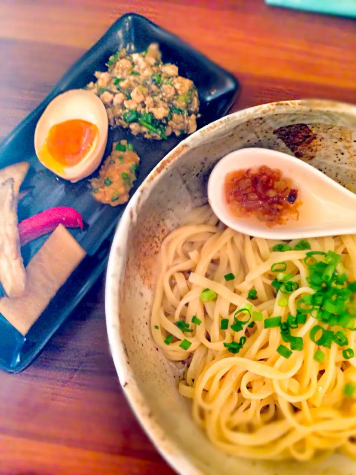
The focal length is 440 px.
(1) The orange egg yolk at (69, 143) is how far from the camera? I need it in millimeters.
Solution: 260 millimeters
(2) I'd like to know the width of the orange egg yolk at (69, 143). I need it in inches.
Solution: 1.0 inches
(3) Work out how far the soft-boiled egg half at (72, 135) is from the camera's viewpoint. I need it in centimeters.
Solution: 26.1 centimeters
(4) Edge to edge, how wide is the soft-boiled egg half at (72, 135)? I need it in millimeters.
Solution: 42 millimeters
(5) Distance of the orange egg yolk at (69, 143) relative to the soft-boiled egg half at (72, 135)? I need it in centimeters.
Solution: 0.5 centimeters
